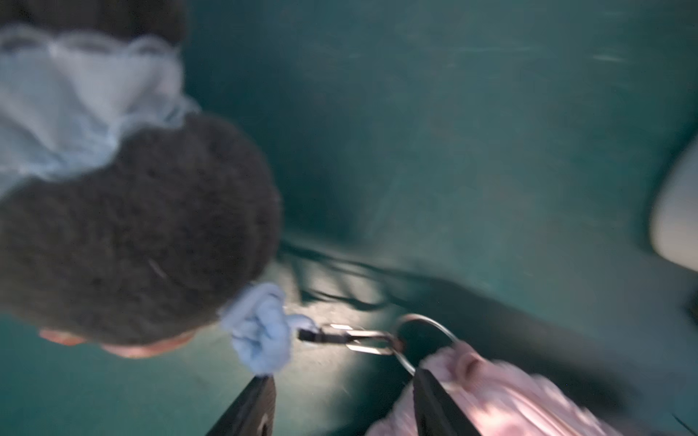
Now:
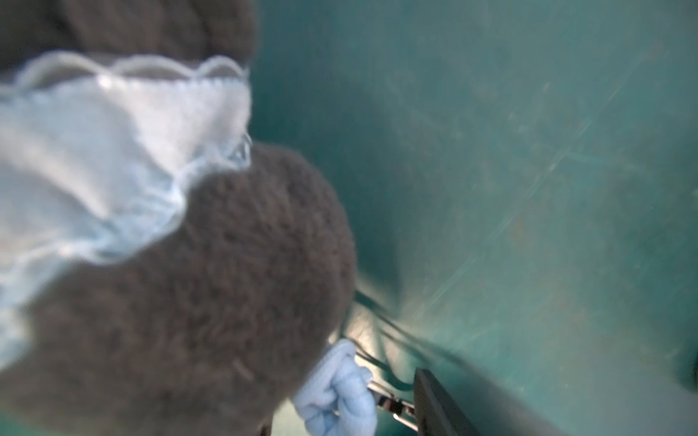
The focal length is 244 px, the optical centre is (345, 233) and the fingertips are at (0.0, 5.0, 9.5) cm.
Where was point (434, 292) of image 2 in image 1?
[377, 208]
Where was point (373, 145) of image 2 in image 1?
[282, 85]
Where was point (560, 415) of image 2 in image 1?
[531, 302]
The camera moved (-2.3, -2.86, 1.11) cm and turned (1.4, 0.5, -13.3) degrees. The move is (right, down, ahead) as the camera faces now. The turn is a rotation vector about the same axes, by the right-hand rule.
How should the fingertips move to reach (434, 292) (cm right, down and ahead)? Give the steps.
Match in image 1: (377, 208)
Lens distortion: small, but non-square pixels can throw off triangulation
Depth ≈ 10.7 cm
Right of the camera ≈ 3.9 cm
Down from the camera ≈ 2.4 cm
From the fingertips = (right, down, depth) - fingertips = (3.9, 2.4, 10.7) - (0.0, 5.0, 9.5) = (3.9, -2.6, 1.2) cm
Would the fingertips close on that exact spot? no
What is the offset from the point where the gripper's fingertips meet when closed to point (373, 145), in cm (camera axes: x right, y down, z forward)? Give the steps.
Match in image 1: (282, 85)
Lens distortion: small
With the camera's turn undone = (282, 85) rotated by (-1.4, -0.5, 13.3) degrees = (315, 82)
Shift in y = 82 - 145 = -63 px
Pixels from centre = 82 - 233 = -151 px
Depth = (focal length * move down - pixels from centre * move ahead) / shift = (244 * (-2.86) - (-151) * 1.11) / (-63) = (-697.84 - (-167.61)) / (-63) = -530.23 / (-63) = 8.4 cm
Right of the camera ≈ 1.0 cm
Down from the camera ≈ -2.8 cm
From the fingertips = (right, down, depth) - fingertips = (1.0, -2.8, 8.4) - (0.0, 5.0, 9.5) = (1.0, -7.8, -1.1) cm
Would the fingertips close on that exact spot? no
